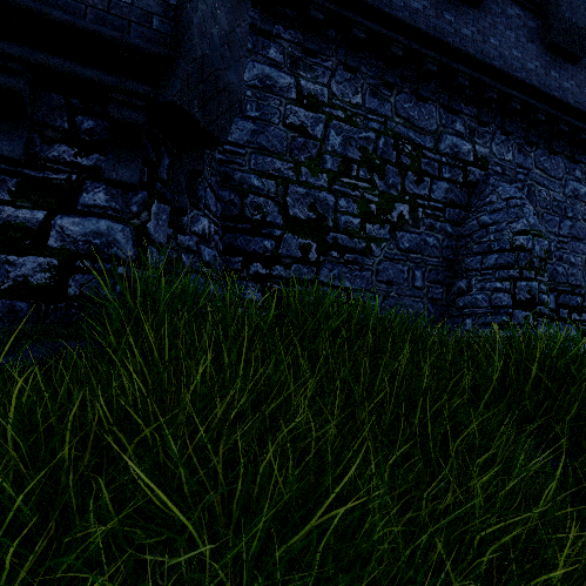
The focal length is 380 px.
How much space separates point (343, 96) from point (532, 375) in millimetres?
7579

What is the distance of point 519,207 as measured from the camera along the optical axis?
8853mm

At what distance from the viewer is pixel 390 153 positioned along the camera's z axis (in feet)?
29.2

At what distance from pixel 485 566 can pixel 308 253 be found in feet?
22.6

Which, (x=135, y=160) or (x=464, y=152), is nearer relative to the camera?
(x=135, y=160)

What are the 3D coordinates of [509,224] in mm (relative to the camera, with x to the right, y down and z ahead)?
(5212, -1641, 8690)

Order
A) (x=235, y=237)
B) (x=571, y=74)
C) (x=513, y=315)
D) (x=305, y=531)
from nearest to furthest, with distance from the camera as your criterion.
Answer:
1. (x=305, y=531)
2. (x=235, y=237)
3. (x=513, y=315)
4. (x=571, y=74)

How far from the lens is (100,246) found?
4.20 meters

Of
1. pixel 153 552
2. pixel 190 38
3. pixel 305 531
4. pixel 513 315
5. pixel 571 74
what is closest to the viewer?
pixel 305 531

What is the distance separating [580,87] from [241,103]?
10291mm

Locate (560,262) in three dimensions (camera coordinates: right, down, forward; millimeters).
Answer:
(8070, -928, 10683)

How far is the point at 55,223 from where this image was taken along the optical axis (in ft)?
13.4

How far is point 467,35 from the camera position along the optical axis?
933cm

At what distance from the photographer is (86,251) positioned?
4.15m

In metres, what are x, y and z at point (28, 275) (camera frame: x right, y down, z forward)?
(-2.58, -0.17, 3.97)

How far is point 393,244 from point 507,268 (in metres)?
2.74

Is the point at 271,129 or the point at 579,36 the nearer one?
the point at 271,129

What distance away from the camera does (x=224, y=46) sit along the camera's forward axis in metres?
4.45

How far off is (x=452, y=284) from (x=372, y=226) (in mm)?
2657

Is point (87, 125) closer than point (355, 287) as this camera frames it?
Yes

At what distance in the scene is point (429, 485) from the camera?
6.54 ft

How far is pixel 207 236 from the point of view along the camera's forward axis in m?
6.37

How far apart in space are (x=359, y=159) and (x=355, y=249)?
2.08 meters
